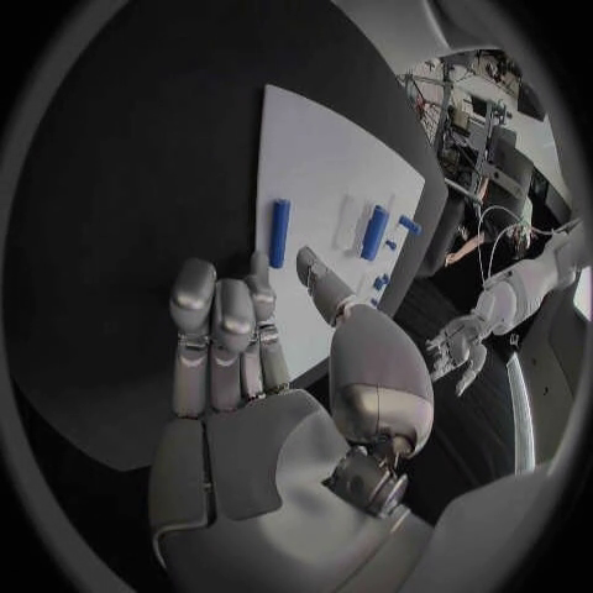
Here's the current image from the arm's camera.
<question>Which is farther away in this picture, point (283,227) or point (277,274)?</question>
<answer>point (277,274)</answer>
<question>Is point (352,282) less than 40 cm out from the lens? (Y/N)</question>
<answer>Y</answer>
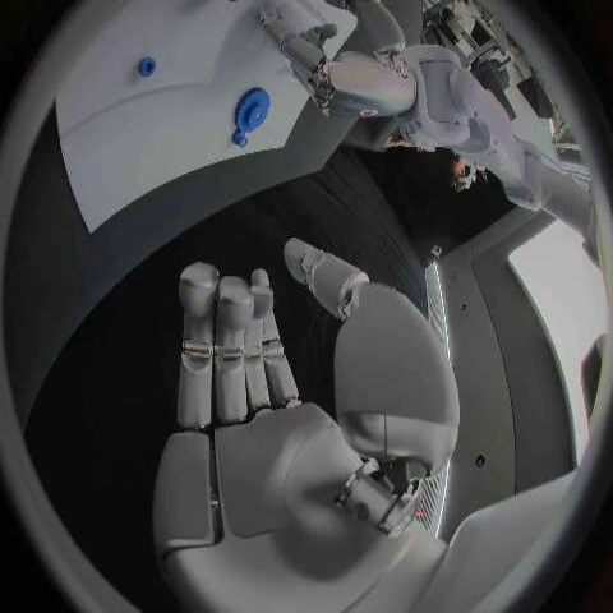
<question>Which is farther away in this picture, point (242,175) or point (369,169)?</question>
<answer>point (369,169)</answer>
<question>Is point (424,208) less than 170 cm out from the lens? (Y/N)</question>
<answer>N</answer>
